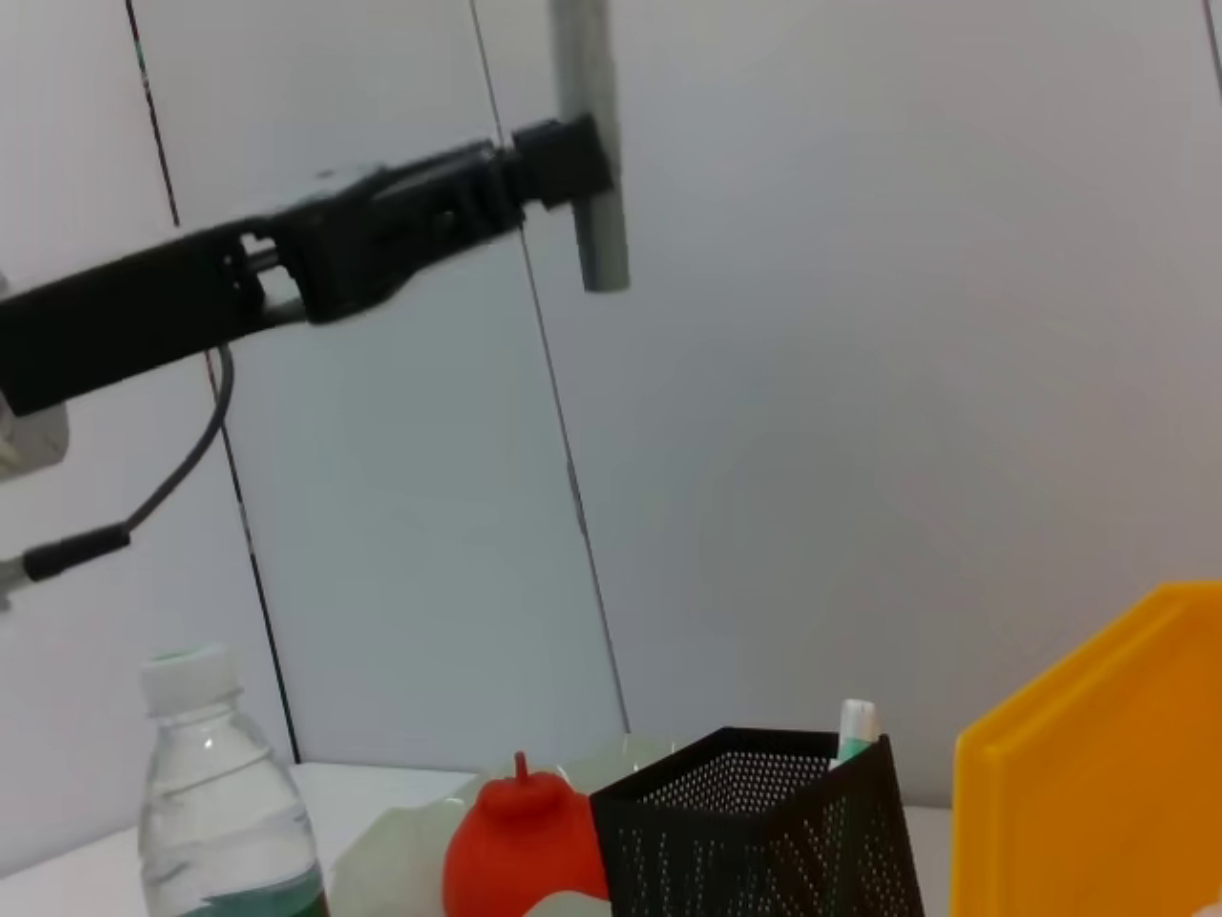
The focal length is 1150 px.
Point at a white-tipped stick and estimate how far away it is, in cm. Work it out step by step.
Location: (854, 726)
Opposite edges: (855, 755), (864, 701)
Size in the image = √((864 - 855)² + (755 - 701)²) = 55 px
Physical size ≈ 1.7 cm
Depth = focal length × physical size / size in the image = 1150 × 1.7 / 55 = 35.5 cm
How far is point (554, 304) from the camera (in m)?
0.712
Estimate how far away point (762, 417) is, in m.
0.627
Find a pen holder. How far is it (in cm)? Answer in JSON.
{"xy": [755, 831], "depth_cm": 32.7}
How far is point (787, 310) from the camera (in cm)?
60.4
